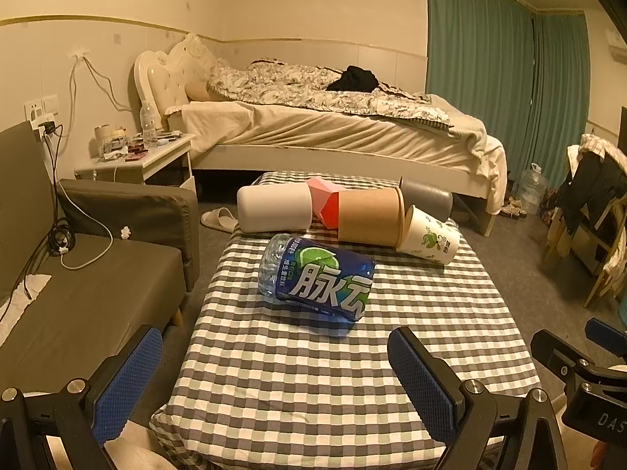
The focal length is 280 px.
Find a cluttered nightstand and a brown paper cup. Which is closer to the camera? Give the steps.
Cluttered nightstand: pixel (156, 170), depth ≈ 101.4 cm
Brown paper cup: pixel (369, 215), depth ≈ 34.3 cm
Compare the depths: 34.3 < 101.4
Closer: brown paper cup
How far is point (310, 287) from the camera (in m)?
0.257
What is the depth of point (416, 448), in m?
0.158
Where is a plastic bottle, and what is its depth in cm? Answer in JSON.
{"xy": [146, 112], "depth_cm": 94.3}
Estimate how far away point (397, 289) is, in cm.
31.6
